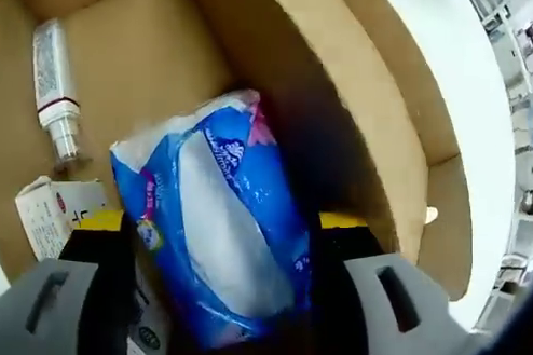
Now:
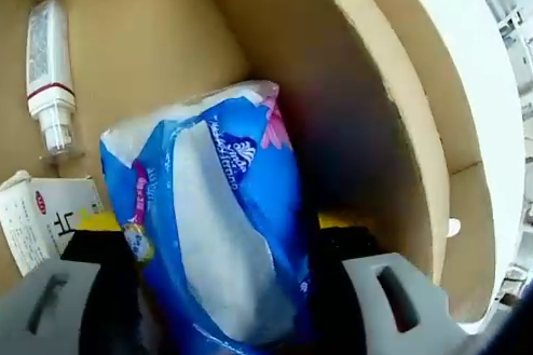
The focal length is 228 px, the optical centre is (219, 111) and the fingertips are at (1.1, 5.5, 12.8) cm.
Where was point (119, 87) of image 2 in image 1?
[120, 99]
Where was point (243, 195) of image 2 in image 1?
[234, 184]
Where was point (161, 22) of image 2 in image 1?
[156, 39]
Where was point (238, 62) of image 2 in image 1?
[226, 71]
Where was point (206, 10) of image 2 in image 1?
[196, 26]
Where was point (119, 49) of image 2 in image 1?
[118, 64]
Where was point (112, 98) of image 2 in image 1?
[115, 109]
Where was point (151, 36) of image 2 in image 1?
[148, 52]
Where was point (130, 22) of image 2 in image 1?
[127, 39]
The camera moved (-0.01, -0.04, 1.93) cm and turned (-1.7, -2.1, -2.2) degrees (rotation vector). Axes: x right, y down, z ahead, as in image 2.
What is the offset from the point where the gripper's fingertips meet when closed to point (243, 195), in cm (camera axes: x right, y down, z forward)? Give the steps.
Same point in image 1: (234, 184)
Lens distortion: small
Corrected for the turn = (234, 184) rotated by (1.7, 2.1, 2.2) degrees = (240, 177)
Disparity in y = 177 - 195 = -18 px
Pixels from centre = 177 - 111 = 66 px
Depth = (focal length · move down - pixels from centre · move ahead) / disparity = (228 · (-0.04) - 66 · 1.93) / (-18) = (-9.12 - 127.38) / (-18) = -136.5 / (-18) = 7.6 cm
Right of the camera = (x - centre x) · depth / focal length = (243 - 219) · 7.6 / 228 = 0.8 cm
Down from the camera = (y - centre y) · depth / focal length = (195 - 111) · 7.6 / 228 = 2.8 cm
Offset = (right, down, depth) - fingertips = (0.8, 2.8, 7.6) - (1.1, 5.5, 12.8) = (-0.3, -2.7, -5.2) cm
Between the fingers? no
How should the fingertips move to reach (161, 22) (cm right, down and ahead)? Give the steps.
Same point in image 1: (156, 39)
Lens distortion: small
Corrected for the turn = (156, 39) rotated by (1.7, 2.1, 2.2) degrees = (167, 30)
Disparity in y = 30 - 22 = 8 px, too small to triangulate
Estimated depth ≈ 15.0 cm
Right of the camera ≈ -4.2 cm
Down from the camera ≈ -6.4 cm
Offset = (right, down, depth) - fingertips = (-4.2, -6.4, 15.0) - (1.1, 5.5, 12.8) = (-5.3, -11.9, 2.2) cm
Between the fingers? no
